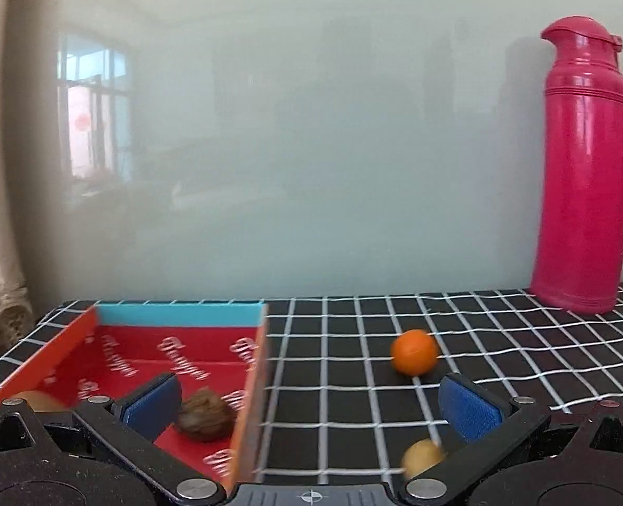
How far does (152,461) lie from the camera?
0.065m

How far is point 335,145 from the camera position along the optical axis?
0.480 metres

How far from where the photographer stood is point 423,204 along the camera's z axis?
1.624 feet

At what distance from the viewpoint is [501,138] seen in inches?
18.55

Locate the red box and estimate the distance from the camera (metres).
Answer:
(208,371), 0.320 metres

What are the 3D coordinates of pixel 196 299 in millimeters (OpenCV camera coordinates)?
(-161, 64, 530)

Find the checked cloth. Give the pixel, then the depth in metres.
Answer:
(344, 423), 0.257 metres

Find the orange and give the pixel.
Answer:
(415, 351)

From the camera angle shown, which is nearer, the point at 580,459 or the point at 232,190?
the point at 580,459

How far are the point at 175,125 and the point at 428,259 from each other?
379 mm

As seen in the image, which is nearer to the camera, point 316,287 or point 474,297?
point 474,297

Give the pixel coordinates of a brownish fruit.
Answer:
[32,399]

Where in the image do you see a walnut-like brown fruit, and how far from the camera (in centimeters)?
(205, 420), 22.8 centimeters

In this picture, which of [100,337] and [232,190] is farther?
[232,190]

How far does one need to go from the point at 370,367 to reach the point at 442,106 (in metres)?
0.342

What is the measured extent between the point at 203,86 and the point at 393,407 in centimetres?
43.3

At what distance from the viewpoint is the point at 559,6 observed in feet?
1.360

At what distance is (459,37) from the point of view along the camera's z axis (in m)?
0.440

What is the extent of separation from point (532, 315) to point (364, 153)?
0.286 m

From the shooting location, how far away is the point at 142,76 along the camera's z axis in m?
0.459

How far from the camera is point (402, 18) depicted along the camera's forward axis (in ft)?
1.434

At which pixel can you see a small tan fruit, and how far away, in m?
(423, 457), 0.192 m

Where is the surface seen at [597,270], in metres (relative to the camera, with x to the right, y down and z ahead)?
(0.356, 0.014, 0.393)
